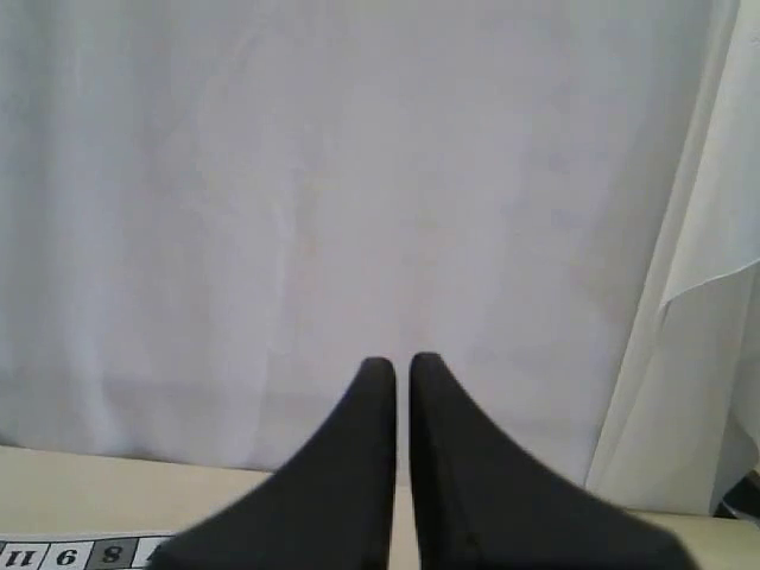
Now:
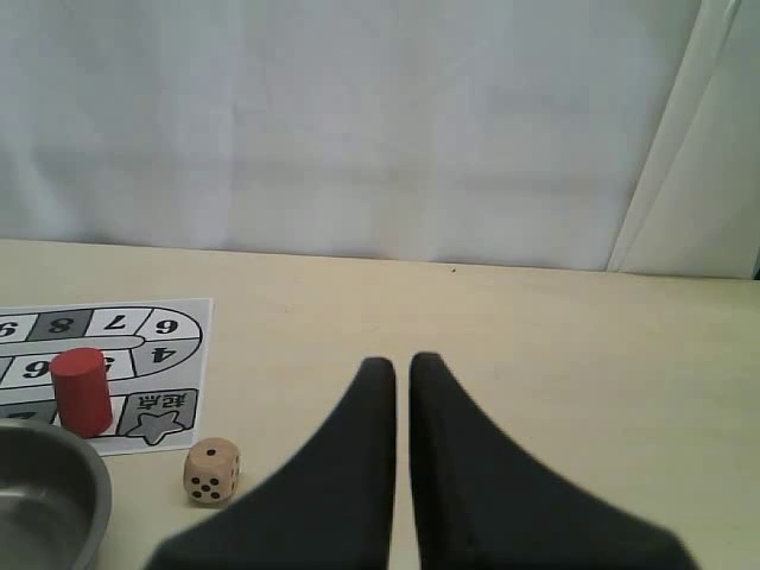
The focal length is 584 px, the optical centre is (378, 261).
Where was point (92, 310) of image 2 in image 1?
[137, 539]
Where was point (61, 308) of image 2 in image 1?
[111, 535]
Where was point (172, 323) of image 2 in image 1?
hidden
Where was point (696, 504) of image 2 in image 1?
out of view
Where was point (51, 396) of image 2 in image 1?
out of view
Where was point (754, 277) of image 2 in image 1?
[713, 514]
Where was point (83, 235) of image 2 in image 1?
[129, 450]
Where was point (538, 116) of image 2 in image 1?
[515, 370]
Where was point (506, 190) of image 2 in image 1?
hidden
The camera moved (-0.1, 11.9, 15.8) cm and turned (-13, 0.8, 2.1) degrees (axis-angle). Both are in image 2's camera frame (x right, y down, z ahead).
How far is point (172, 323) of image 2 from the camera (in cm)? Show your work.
In image 1: hidden, so can't triangulate
Estimated depth ≈ 56.3 cm
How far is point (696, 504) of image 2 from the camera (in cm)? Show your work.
In image 1: out of view, so can't triangulate
Estimated depth ≈ 39.7 cm
